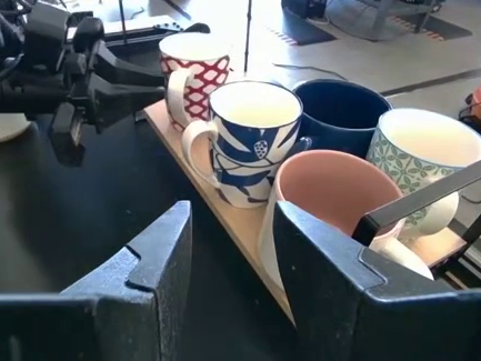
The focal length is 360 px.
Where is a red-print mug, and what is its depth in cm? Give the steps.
Location: (194, 51)
Endpoints: (167, 83), (227, 77)
Apparent size = √((227 - 167)² + (83 - 77)²) = 60 px
Actual size ≈ 6.9 cm
Depth = focal length · actual size / apparent size = 360 · 6.9 / 60 = 41.4 cm
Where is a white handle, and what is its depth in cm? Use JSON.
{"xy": [182, 76], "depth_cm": 37.9}
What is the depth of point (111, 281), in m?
0.06
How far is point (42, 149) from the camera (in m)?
0.50
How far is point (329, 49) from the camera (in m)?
2.83
